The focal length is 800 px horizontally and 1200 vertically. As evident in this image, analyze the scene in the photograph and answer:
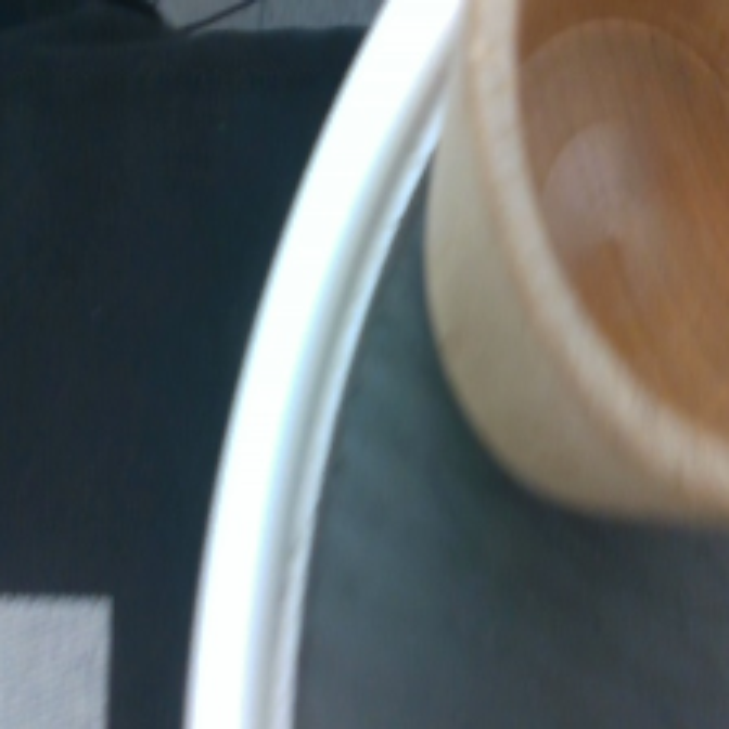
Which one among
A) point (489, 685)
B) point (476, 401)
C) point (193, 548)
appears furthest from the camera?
point (193, 548)

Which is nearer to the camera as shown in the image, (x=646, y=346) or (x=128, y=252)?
(x=646, y=346)

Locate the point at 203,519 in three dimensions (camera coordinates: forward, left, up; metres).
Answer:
(0.319, 0.069, -0.041)

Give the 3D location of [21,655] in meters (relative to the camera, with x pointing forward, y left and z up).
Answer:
(0.316, 0.139, -0.076)

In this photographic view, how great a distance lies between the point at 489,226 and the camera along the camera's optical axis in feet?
0.254

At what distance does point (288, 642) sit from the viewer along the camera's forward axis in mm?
141

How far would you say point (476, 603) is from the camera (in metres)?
0.144

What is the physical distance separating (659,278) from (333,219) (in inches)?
2.14

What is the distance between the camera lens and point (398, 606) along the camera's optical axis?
14.4cm

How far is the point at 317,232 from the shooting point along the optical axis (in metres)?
0.139

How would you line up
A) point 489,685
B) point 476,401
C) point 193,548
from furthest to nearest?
point 193,548 > point 489,685 > point 476,401

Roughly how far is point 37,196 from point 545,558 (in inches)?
10.41

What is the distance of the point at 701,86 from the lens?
128 mm

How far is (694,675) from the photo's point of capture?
0.471 feet

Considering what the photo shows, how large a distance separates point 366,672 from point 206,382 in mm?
196

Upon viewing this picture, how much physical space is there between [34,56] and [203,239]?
0.092 metres

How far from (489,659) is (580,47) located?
72mm

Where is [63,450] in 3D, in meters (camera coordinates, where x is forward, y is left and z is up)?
(0.323, 0.126, -0.023)

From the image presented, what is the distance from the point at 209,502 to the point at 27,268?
3.93 inches

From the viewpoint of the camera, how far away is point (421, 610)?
0.144 meters

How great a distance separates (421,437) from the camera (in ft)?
0.477

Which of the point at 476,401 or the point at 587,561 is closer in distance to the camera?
the point at 476,401

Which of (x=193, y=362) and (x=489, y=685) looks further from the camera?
(x=193, y=362)
